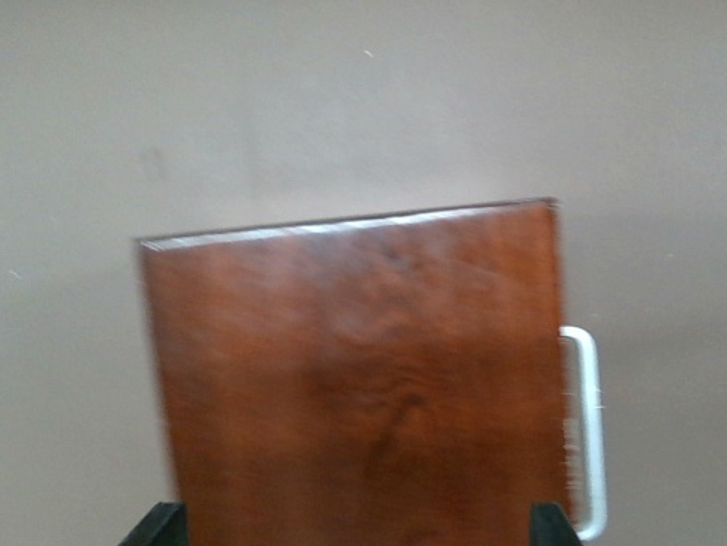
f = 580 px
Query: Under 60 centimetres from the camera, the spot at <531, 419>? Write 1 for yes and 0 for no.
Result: 1
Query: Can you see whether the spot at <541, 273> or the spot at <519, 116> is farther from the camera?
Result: the spot at <519, 116>
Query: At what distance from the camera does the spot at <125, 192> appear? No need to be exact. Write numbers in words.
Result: fifty-seven centimetres
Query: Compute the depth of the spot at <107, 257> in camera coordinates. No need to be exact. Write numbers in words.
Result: fifty-seven centimetres
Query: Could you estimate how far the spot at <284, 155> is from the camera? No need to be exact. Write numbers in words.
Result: fifty-six centimetres
